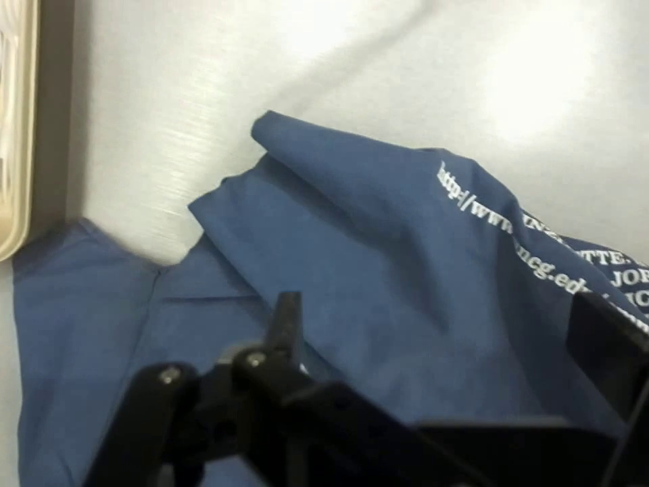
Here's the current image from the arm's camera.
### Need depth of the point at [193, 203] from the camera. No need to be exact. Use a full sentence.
The z-distance from the camera to the point at [193, 203] is 333 millimetres.

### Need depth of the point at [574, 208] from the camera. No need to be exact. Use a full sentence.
The z-distance from the camera to the point at [574, 208] is 343 millimetres.

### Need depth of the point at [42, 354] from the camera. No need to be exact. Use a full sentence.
The z-distance from the camera to the point at [42, 354] is 342 millimetres.

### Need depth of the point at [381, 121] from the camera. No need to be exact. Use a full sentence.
The z-distance from the camera to the point at [381, 121] is 342 millimetres.

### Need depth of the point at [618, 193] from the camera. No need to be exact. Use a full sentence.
The z-distance from the camera to the point at [618, 193] is 343 millimetres.

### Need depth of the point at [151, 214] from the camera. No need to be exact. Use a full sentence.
The z-distance from the camera to the point at [151, 214] is 347 millimetres.

